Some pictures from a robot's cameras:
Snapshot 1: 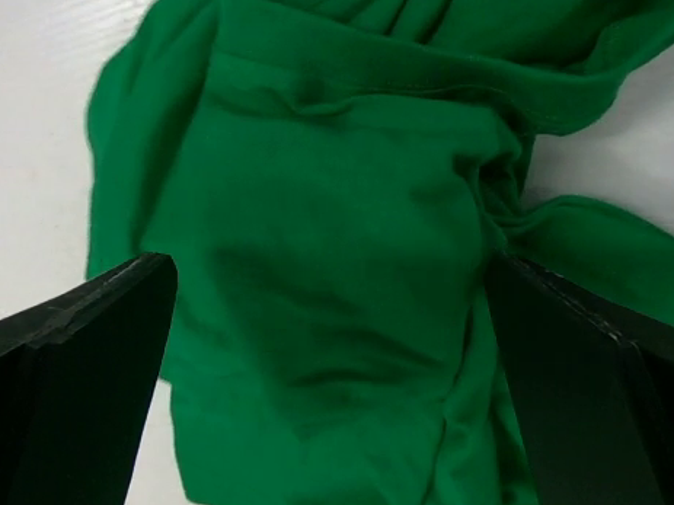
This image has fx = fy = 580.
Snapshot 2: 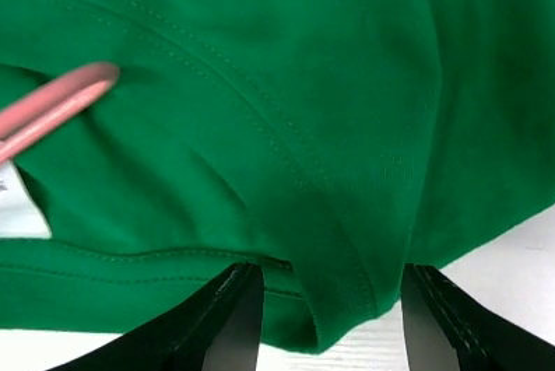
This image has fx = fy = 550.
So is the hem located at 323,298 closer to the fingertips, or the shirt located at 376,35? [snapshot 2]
hem

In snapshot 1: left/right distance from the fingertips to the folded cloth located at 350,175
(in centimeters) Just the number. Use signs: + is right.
0.6

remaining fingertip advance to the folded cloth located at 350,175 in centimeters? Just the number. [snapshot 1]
2.7

